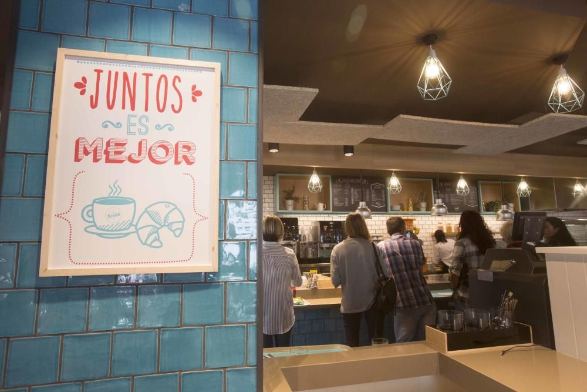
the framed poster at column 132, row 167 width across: 0.53 m
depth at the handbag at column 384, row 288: 3.17 m
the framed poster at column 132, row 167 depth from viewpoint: 1.30 m
